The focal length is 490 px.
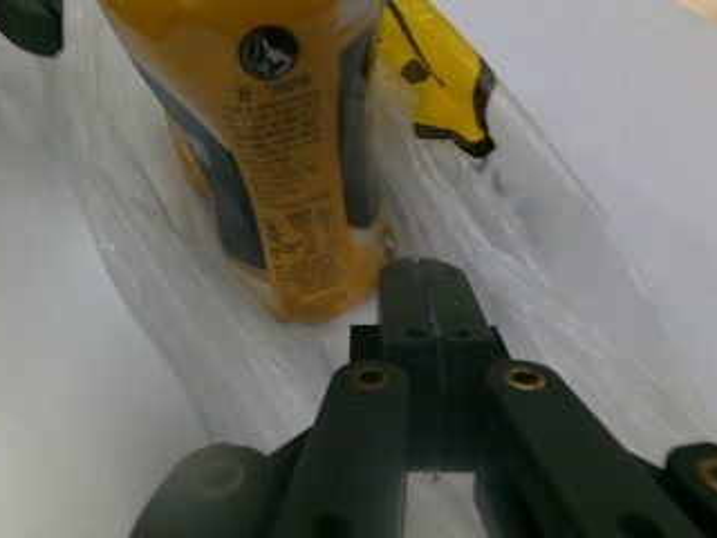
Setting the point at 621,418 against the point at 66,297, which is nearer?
the point at 621,418

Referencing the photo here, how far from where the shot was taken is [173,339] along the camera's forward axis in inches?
7.27

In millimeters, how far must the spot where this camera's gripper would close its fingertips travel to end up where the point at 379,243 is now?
61

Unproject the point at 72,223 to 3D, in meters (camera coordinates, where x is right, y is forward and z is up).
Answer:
(-0.125, 0.216, 0.020)

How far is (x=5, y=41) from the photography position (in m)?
0.292

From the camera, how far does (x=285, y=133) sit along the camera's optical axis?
107 mm

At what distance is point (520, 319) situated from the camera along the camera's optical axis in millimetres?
185

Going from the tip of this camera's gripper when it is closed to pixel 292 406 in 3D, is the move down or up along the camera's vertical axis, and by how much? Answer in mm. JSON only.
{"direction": "down", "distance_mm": 41}

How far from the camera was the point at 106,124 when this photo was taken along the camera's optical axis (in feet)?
0.786

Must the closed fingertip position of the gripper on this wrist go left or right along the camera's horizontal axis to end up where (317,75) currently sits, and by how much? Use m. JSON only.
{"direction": "left", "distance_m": 0.021}

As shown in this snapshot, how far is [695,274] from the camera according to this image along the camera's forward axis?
0.191m

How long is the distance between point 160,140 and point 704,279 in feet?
0.798

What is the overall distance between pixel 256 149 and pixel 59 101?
204 millimetres

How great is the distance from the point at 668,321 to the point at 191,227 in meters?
0.193

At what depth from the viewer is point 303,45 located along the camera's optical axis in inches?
3.60

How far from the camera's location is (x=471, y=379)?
79 mm

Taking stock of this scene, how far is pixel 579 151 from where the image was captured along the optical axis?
0.227m

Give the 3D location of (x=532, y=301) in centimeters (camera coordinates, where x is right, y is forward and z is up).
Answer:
(6.8, 18.8, -1.3)

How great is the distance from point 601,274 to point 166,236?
0.178 metres

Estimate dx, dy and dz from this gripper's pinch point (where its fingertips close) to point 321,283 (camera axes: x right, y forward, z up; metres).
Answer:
(-0.024, 0.047, 0.002)

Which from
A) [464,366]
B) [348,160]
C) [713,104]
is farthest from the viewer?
[713,104]

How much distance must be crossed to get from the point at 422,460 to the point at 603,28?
11.41 inches

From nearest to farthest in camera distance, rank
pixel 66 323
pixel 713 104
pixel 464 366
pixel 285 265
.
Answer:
pixel 464 366, pixel 285 265, pixel 66 323, pixel 713 104

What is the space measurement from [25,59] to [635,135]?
1.092 feet

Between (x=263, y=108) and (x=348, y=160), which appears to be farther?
(x=348, y=160)

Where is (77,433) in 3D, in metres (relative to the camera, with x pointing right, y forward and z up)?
(-0.097, 0.170, -0.057)

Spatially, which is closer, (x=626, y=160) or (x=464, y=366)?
(x=464, y=366)
